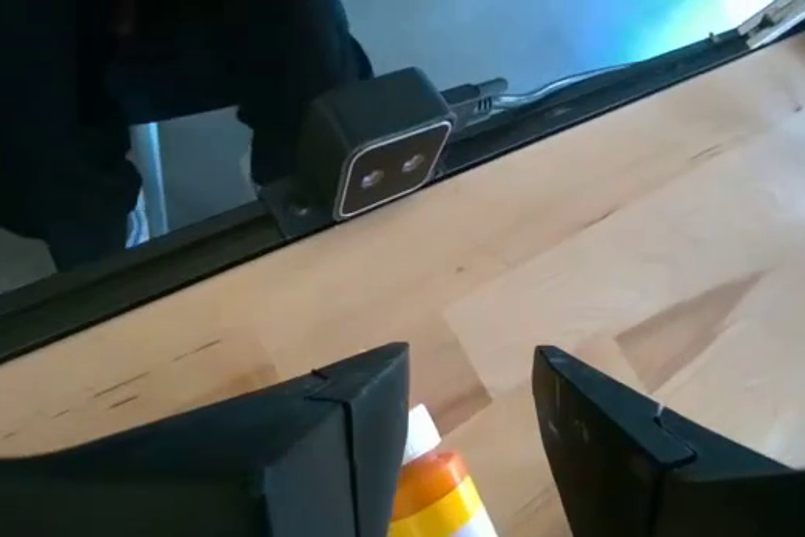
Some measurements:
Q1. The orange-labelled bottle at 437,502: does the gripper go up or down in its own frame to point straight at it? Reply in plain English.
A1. To aim directly at the orange-labelled bottle at 437,502, the end effector must shift, in its own frame, down.

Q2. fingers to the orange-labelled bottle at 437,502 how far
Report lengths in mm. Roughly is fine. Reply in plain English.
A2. The distance from the fingertips to the orange-labelled bottle at 437,502 is 67 mm.

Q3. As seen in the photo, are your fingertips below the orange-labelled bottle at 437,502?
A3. No.

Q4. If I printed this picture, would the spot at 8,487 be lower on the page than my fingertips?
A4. Yes.

